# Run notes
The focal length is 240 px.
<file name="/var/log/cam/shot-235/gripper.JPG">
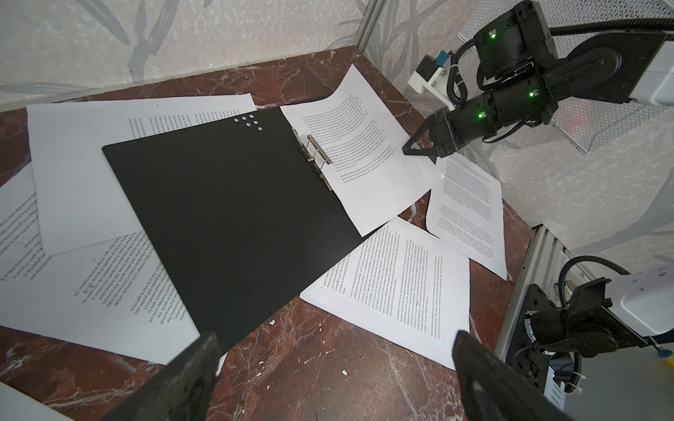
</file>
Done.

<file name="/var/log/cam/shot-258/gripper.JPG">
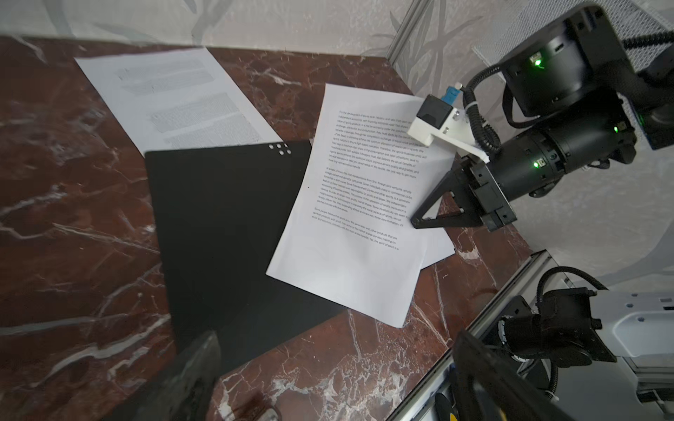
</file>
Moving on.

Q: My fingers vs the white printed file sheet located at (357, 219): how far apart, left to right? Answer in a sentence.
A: The left/right gap between the gripper fingers and the white printed file sheet located at (357, 219) measures 1.4 inches to the right.
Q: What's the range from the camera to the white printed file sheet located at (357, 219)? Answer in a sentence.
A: The white printed file sheet located at (357, 219) appears at a camera distance of 13.7 inches.
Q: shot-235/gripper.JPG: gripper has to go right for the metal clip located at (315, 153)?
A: No.
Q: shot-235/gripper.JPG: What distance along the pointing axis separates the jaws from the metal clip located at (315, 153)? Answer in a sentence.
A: The approach depth from the fingertips to the metal clip located at (315, 153) is about 14.7 inches.
